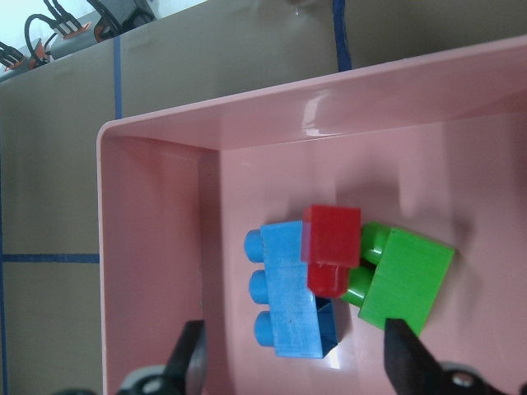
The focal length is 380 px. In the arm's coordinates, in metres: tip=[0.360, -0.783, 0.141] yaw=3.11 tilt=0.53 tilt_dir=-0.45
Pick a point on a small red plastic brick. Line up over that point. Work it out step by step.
Small red plastic brick: at (330, 226)
Going straight down, the gripper lands at: (357, 298)
Offset right in the picture ≈ -0.006 m
Offset up in the picture ≈ 0.046 m
Picture right, in the arm's axes = (cos(yaw), sin(yaw)) = (cos(3.11), sin(3.11)) = (-1.000, 0.032)
Picture up, in the arm's axes = (-sin(yaw), cos(yaw)) = (-0.032, -1.000)
Move = offset right × picture right + offset up × picture up = -0.006 × (-1.000, 0.032) + 0.046 × (-0.032, -1.000) = (0.005, -0.046) m
New position = tip + move = (0.360, -0.783) + (0.005, -0.046) = (0.365, -0.829) m
Length of the move = √(0.005² + (-0.046)²) = 0.046 m
Already lined up (within 0.02 m)? 0.046 ≥ 0.02, so no
